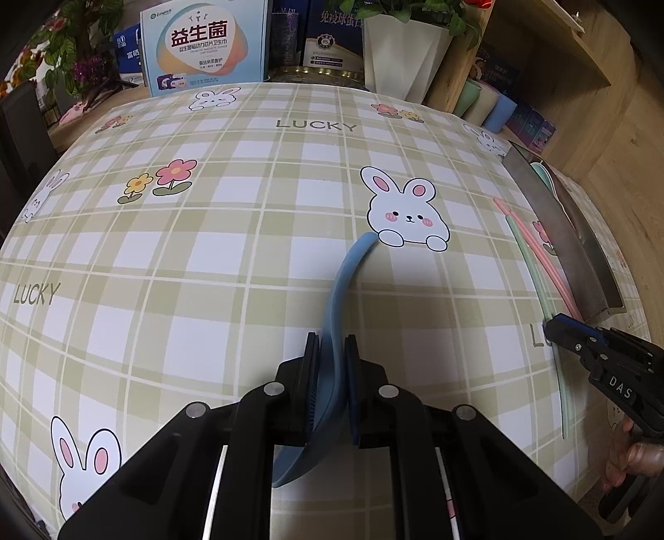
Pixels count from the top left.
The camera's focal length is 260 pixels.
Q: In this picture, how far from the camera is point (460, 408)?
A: 0.07 m.
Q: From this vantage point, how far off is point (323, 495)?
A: 0.09 m.
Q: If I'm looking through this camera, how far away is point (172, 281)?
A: 0.14 m.
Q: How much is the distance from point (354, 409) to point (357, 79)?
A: 0.65 m.
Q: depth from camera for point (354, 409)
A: 0.07 m.
